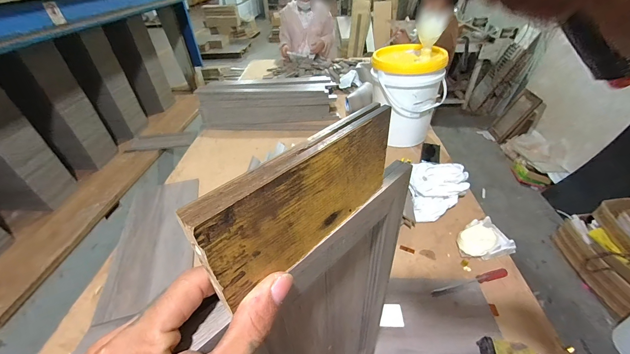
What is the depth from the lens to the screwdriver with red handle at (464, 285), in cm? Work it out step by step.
Opposite edges: (430, 294), (507, 271)
Real size across the line of sight ~ 21.6 cm
Size in pixels = sqrt((507 - 430)**2 + (294 - 271)**2) = 80 px
Focal length ~ 270 px
Distance from the camera = focal length * real size / size in pixels = 270 * 21.6 / 80 = 72.9 cm
